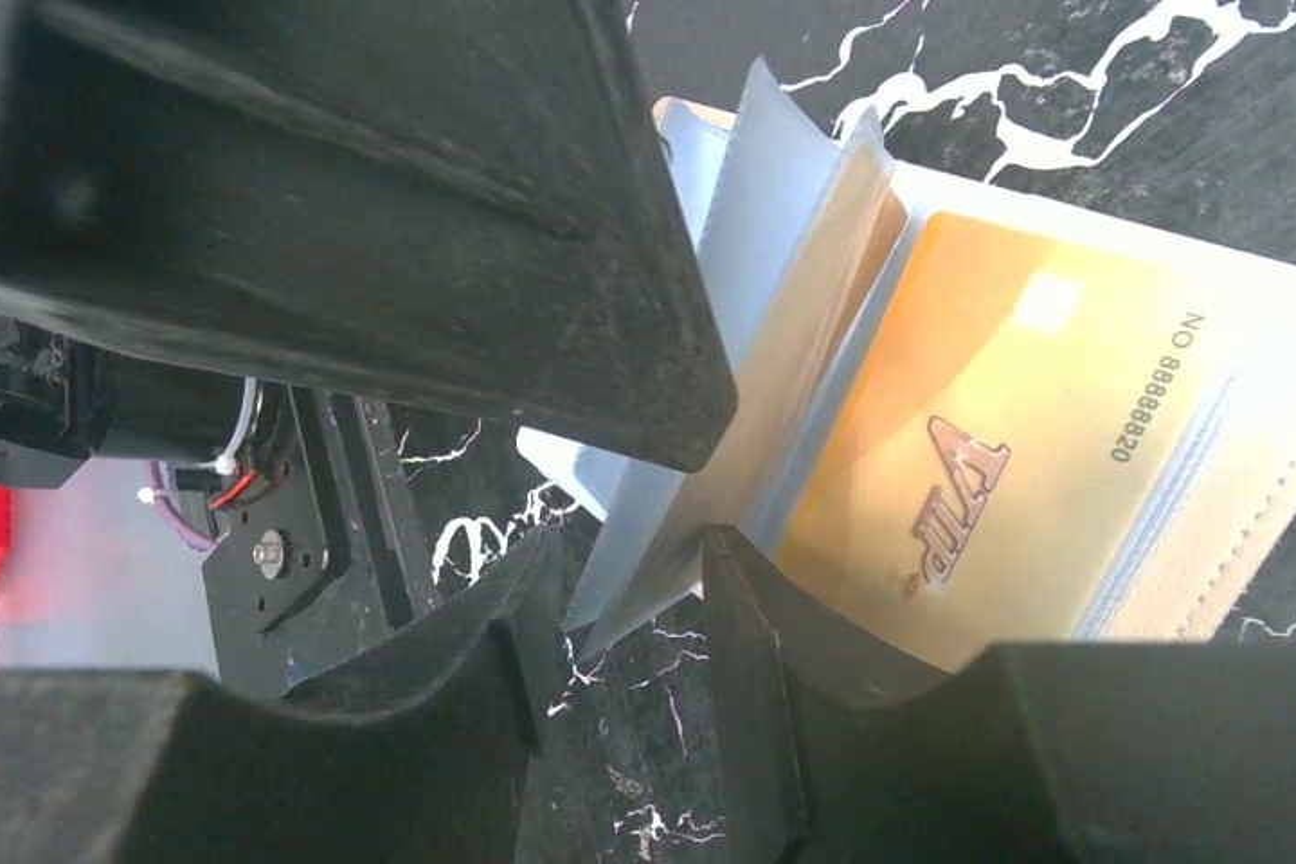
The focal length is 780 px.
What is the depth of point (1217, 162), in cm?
12.7
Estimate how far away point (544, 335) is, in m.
0.088
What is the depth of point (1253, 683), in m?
0.033
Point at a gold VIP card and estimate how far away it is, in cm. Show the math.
Pixel: (1044, 364)
Edge pixels: (858, 378), (1143, 507)
Apparent size = √((1143 - 858)² + (507 - 378)²) = 313 px
Actual size ≈ 5.3 cm
Distance = focal length · actual size / apparent size = 780 · 5.3 / 313 = 13.2 cm
